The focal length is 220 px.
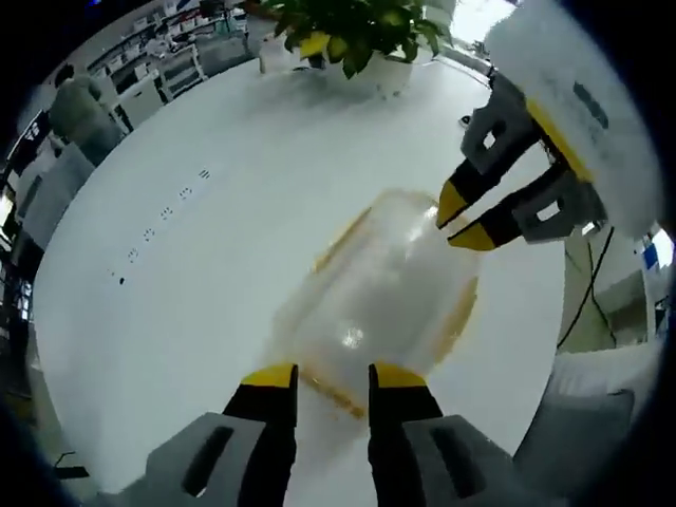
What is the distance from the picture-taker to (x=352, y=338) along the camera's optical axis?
20.0cm

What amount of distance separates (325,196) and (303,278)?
107 millimetres

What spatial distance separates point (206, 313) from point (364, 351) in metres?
0.166

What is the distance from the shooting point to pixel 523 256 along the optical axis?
0.239 m

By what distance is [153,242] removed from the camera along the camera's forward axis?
24.1cm

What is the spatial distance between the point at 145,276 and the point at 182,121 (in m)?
0.432

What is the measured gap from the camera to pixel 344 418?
168mm

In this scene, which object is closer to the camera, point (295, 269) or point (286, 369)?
point (286, 369)

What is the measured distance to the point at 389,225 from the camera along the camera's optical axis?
0.824 feet

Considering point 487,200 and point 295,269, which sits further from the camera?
point 487,200

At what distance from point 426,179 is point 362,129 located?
0.473 ft

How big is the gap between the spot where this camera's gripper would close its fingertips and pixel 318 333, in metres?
0.080

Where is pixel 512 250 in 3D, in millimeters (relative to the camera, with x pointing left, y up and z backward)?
(-254, 16, -241)

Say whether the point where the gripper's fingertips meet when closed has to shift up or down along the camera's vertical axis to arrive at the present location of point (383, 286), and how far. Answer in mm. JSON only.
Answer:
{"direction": "up", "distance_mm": 26}

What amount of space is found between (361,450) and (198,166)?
1.466 ft

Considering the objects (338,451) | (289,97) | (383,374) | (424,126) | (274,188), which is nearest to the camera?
(383,374)

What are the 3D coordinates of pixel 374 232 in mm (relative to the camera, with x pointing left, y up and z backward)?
(-46, 33, -247)

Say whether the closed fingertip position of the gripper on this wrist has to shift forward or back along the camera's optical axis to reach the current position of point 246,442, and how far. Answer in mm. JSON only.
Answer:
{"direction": "back", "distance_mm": 78}

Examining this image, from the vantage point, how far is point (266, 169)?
28.9 centimetres

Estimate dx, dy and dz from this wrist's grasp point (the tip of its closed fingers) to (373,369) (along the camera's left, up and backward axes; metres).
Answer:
(-0.023, -0.004, 0.021)

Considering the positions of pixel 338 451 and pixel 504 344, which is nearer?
pixel 338 451

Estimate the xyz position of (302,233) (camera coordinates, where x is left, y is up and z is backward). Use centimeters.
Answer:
(3.4, 3.1, -24.5)

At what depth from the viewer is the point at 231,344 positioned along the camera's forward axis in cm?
19.4

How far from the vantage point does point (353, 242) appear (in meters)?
0.242

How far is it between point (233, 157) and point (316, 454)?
1.326ft

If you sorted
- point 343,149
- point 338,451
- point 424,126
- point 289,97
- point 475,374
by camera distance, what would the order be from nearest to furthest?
point 338,451 → point 475,374 → point 343,149 → point 424,126 → point 289,97

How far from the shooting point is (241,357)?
19.0cm
